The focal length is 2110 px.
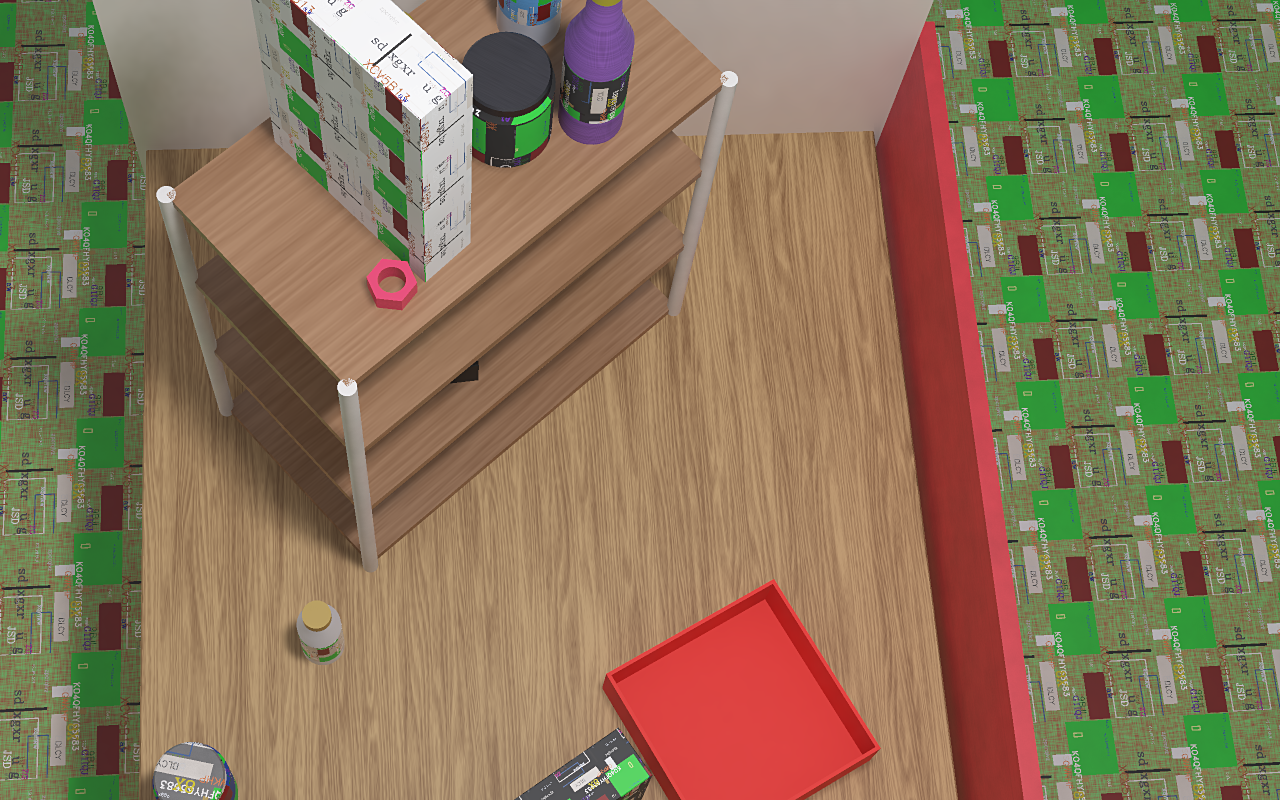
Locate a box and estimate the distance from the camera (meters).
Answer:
[374,119], 1.667 meters

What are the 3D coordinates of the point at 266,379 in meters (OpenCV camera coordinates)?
(-0.390, -0.021, 2.201)

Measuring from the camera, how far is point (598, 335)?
2441 mm

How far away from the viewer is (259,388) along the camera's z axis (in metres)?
2.197

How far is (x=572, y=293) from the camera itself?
2265 millimetres

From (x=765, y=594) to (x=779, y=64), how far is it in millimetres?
604

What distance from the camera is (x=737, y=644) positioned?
2.332 meters

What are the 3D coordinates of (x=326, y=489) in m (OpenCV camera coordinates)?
(-0.349, 0.100, 2.348)

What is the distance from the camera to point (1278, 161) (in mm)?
3347

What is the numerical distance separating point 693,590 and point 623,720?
17.0 cm

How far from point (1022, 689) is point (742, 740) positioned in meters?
0.336

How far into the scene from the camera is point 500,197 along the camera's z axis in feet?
6.259

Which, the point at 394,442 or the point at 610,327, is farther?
the point at 610,327

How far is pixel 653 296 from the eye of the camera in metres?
2.464

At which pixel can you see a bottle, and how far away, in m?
(320, 633), 2.195 m

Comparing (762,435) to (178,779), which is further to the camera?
(762,435)

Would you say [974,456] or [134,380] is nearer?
[974,456]

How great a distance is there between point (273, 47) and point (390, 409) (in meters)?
0.418

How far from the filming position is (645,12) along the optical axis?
6.527 feet
